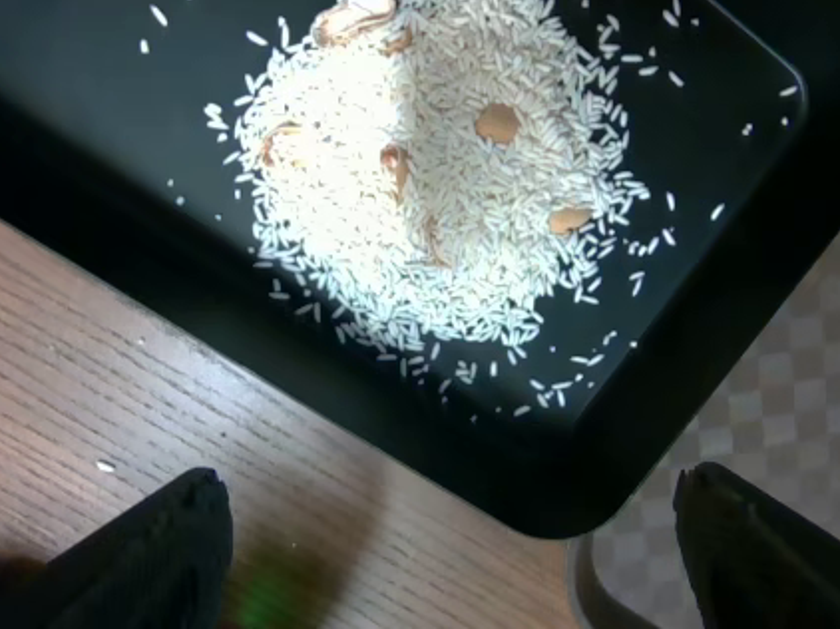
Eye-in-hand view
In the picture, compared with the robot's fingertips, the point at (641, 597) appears lower.
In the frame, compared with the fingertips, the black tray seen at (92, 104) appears higher.
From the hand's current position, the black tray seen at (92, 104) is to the left.
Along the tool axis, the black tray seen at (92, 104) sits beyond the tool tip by 137 millimetres.
